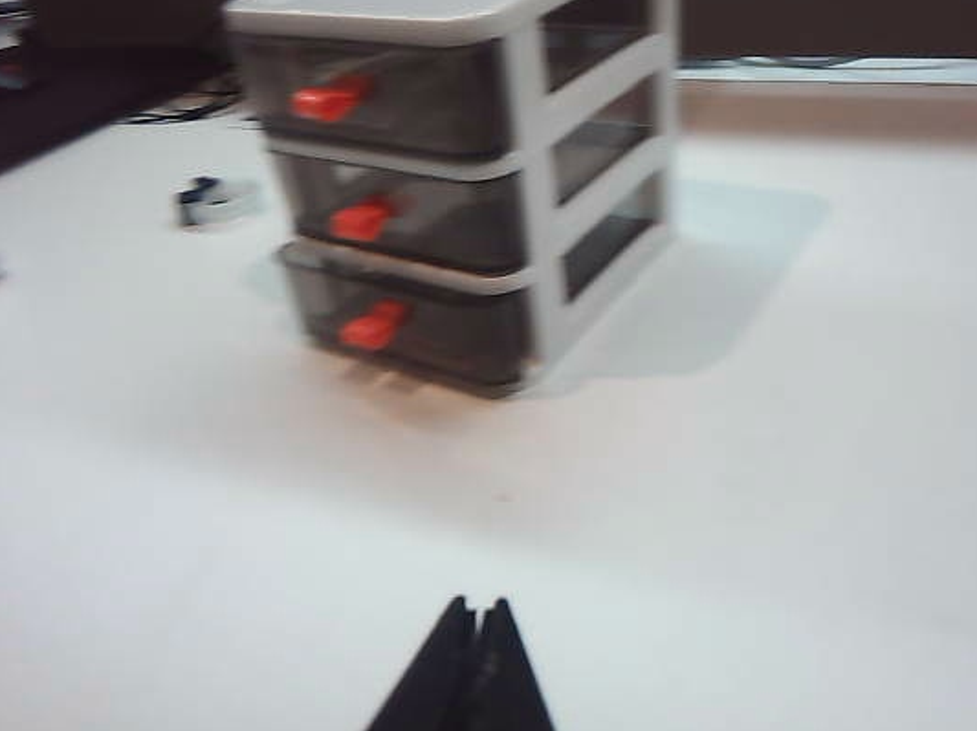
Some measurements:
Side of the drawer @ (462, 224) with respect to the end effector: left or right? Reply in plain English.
I'm going with left.

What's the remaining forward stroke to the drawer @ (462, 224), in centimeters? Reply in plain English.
Around 22.9 cm to go.

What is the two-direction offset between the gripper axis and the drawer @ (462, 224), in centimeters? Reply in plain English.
Move the gripper 3.4 cm left and 5.9 cm down.

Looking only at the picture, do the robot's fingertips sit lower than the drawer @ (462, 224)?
Yes.

